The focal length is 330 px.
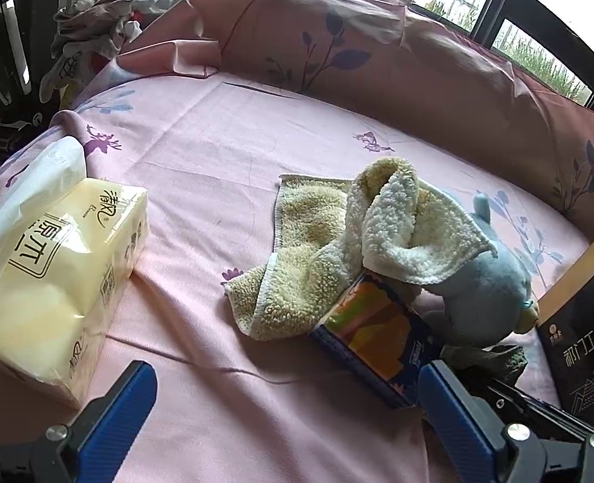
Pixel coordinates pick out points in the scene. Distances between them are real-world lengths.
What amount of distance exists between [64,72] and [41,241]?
0.564 meters

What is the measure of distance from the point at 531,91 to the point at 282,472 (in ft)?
2.491

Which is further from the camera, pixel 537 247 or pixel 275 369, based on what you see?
pixel 537 247

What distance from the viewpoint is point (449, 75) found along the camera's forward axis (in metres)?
0.474

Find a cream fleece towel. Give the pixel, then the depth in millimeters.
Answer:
(343, 239), 206 millimeters

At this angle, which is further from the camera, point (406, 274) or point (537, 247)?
point (537, 247)

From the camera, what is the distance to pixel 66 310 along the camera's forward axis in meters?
0.113

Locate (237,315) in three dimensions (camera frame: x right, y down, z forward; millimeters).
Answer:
(-35, 43, 186)

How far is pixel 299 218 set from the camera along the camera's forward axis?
25.9cm

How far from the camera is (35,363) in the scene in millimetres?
92

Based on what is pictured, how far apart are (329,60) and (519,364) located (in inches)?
20.55

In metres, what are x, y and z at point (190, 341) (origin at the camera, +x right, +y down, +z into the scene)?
(-0.058, 0.054, 0.166)

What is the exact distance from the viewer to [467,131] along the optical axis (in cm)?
50.2

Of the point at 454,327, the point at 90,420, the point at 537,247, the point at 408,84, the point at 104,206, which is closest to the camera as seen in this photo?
the point at 90,420

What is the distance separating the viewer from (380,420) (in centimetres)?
16.3

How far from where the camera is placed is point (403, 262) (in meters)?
0.162

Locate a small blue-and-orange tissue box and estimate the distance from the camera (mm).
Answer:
(375, 343), 167 mm

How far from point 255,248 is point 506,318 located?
0.580 feet

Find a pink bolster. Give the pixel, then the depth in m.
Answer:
(396, 80), 0.485 m

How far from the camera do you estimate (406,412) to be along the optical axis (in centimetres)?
17.0

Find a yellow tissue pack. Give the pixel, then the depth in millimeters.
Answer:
[42,286], 112 millimeters
